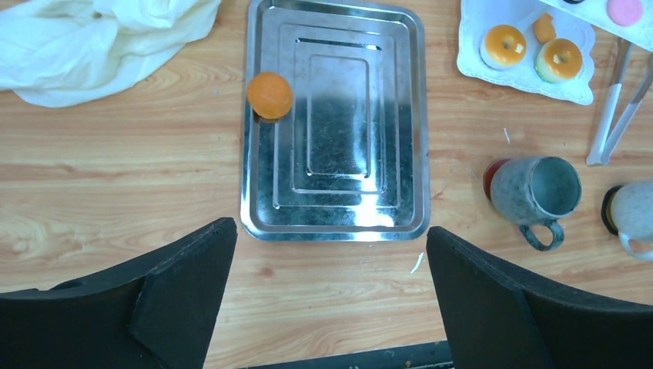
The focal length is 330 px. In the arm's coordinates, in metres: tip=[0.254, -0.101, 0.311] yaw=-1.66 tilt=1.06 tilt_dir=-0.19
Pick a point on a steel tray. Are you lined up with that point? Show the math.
Steel tray: at (336, 161)
Spot straight below the gripper: (290, 239)
Gap right in the picture ≈ 0.059 m
Gap up in the picture ≈ 0.108 m
Picture right, in the arm's axes = (cos(yaw), sin(yaw)) = (cos(-1.66), sin(-1.66)) = (-0.089, -0.996)
Picture up, in the arm's axes = (-sin(yaw), cos(yaw)) = (0.996, -0.089)
Move = gap right × picture right + gap up × picture up = 0.059 × (-0.089, -0.996) + 0.108 × (0.996, -0.089) = (0.102, -0.068) m
Target = tip + move = (0.254, -0.101) + (0.102, -0.068) = (0.356, -0.169) m
Length of the move = √(0.102² + (-0.068)²) = 0.123 m
Lined up (within 0.02 m)? 0.123 ≥ 0.02, so no
